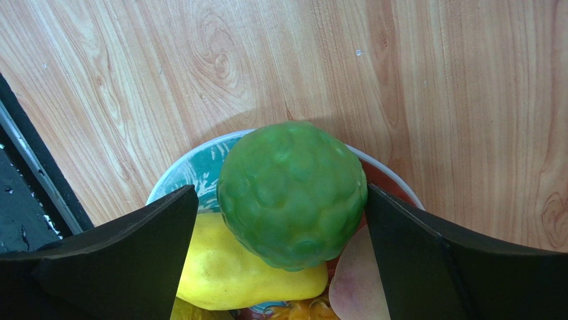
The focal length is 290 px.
**Question:** Viewing this image upside down (turned, not mirrored), which side of the mango @ 240,277 is the peach @ 356,287 on, right or left?
**Answer:** left

**Question:** Someone behind the camera is looking at the mango @ 240,277. Which way should they turn their head to see the peach @ 356,287, left or right?
**Answer:** right

**Question:** Does a band rising from the image's bottom edge touch the green fruit @ 292,193 before it touches the mango @ 240,277?
**Answer:** no

